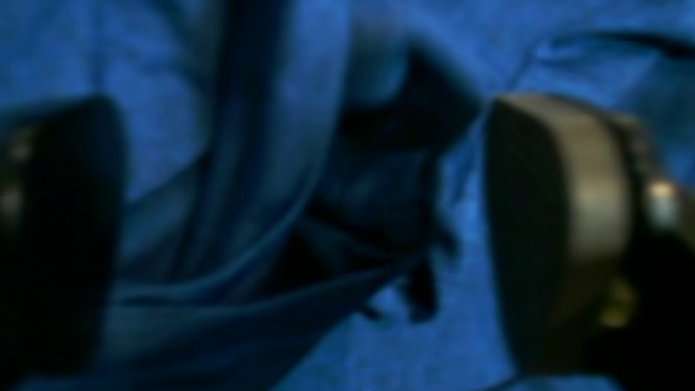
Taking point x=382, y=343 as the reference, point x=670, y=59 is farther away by 51 mm.
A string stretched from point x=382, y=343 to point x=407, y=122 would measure 64 mm.
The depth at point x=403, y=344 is 173 mm.
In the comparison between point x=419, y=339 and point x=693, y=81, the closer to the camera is point x=419, y=339.
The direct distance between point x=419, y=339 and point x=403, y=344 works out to 5 mm.
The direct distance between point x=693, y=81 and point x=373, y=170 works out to 152 mm.
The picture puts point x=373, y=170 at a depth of 134 mm.
